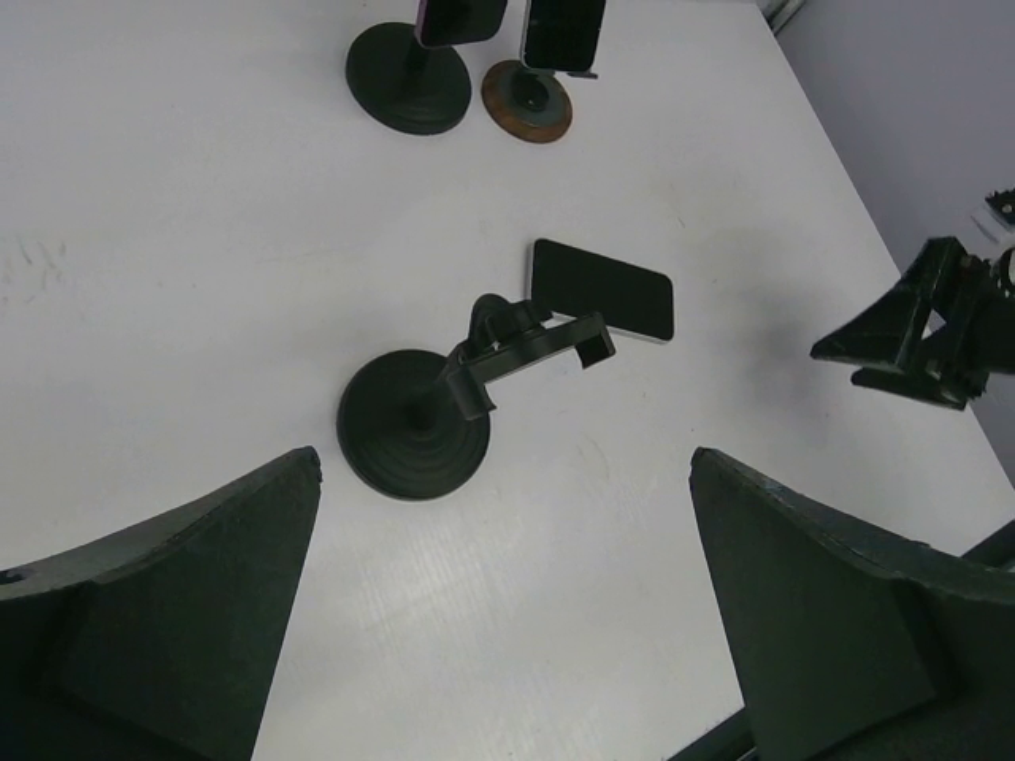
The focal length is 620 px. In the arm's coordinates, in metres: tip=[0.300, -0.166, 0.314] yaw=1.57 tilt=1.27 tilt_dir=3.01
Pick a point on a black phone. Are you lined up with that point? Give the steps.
Black phone: at (446, 22)
Spot straight below the gripper: (343, 564)
Error right in the image ≈ 0.022 m
Error up in the image ≈ 0.358 m
Image right, in the arm's axes = (cos(yaw), sin(yaw)) = (cos(1.57), sin(1.57)) = (0.001, 1.000)
Image up, in the arm's axes = (-sin(yaw), cos(yaw)) = (-1.000, 0.001)
Move = error right × image right + error up × image up = 0.022 × (0.001, 1.000) + 0.358 × (-1.000, 0.001) = (-0.358, 0.022) m
New position = tip + move = (0.300, -0.166) + (-0.358, 0.022) = (-0.058, -0.144) m
Length of the move = √((-0.358)² + 0.022²) = 0.359 m
Lined up (within 0.02 m)? 0.359 ≥ 0.02, so no
